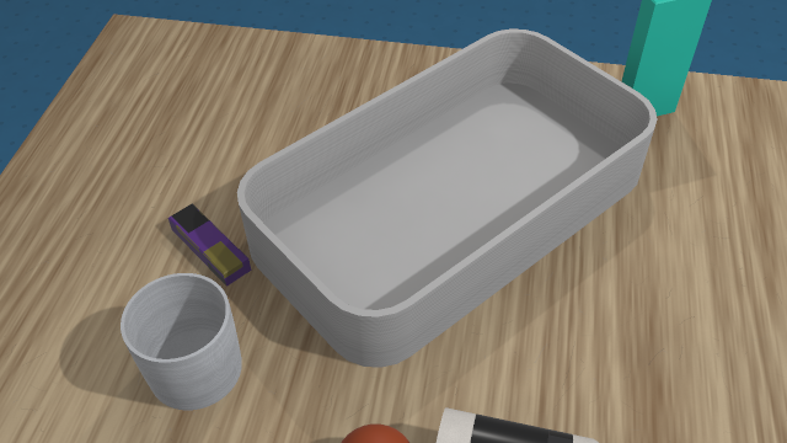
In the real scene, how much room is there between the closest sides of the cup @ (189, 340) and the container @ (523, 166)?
3.8 cm
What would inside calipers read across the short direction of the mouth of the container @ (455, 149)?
12.9 cm
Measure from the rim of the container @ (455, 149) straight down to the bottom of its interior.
4.5 cm
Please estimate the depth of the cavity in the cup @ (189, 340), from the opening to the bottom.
4.8 cm
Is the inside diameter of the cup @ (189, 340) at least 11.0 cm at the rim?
no
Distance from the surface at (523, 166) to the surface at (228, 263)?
20.3 cm
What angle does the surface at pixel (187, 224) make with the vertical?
89 deg
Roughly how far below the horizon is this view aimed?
49 deg
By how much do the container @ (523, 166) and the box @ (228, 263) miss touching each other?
0.4 cm
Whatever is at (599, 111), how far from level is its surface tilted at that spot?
90 deg
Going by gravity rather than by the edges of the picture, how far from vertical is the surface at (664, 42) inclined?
0 deg
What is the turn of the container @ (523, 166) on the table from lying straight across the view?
40 deg
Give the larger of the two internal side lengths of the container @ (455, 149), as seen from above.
24.1 cm
